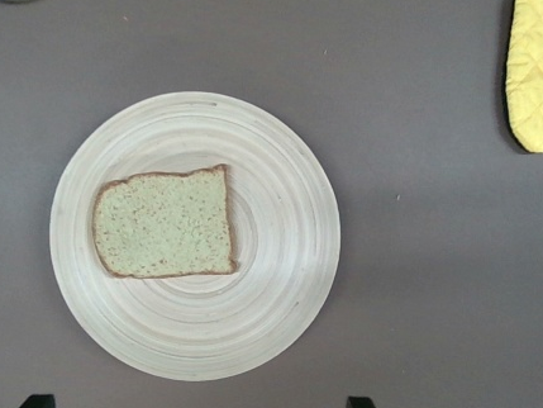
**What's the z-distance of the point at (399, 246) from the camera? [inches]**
22.6 inches.

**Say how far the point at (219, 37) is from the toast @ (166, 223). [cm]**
21.0 centimetres.

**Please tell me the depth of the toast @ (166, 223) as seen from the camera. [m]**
0.504 metres.

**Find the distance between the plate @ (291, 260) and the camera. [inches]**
20.9 inches.

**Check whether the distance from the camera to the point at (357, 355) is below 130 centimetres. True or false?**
True.

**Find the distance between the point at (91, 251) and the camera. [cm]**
50.1 centimetres.

